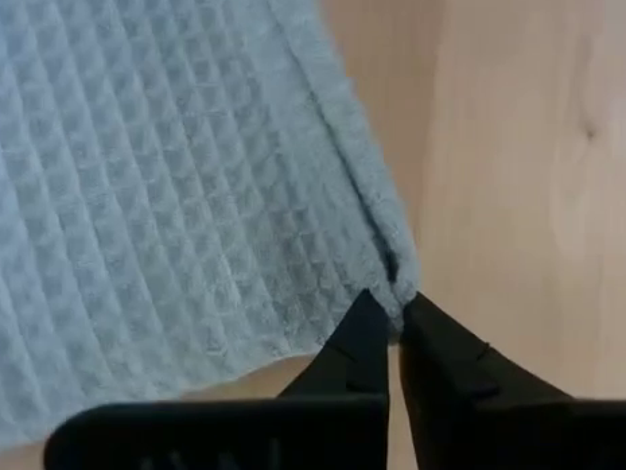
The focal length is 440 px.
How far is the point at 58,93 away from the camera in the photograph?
0.12 metres

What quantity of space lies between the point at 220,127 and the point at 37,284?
0.203ft

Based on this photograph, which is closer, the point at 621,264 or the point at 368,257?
the point at 368,257

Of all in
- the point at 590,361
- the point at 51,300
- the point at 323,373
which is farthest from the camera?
the point at 590,361

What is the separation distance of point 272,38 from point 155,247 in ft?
0.23

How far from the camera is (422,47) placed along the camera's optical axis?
14.9 cm

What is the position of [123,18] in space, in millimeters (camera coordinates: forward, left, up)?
(127, 53, 61)

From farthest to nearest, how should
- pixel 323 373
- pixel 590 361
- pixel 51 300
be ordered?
pixel 590 361, pixel 51 300, pixel 323 373

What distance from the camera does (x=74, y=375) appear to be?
0.11 meters

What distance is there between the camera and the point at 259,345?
0.391 feet

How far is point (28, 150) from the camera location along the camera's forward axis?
0.388 feet

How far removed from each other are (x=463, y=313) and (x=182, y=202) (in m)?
0.09

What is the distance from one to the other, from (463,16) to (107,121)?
0.12m

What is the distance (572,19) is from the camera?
0.545 ft

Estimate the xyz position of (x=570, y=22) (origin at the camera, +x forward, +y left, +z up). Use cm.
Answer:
(16.5, -10.3, 8.5)

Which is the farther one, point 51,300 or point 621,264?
point 621,264

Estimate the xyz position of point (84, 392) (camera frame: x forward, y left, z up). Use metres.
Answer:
(0.111, 0.056, -0.039)

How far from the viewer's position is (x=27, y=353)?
0.11 m

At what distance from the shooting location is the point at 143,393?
0.11 metres

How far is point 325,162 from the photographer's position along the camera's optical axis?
12.5 cm

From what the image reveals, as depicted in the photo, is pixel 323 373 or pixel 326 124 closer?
pixel 323 373

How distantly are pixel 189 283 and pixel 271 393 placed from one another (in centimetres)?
3.7

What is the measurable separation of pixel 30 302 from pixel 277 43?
9.6 centimetres
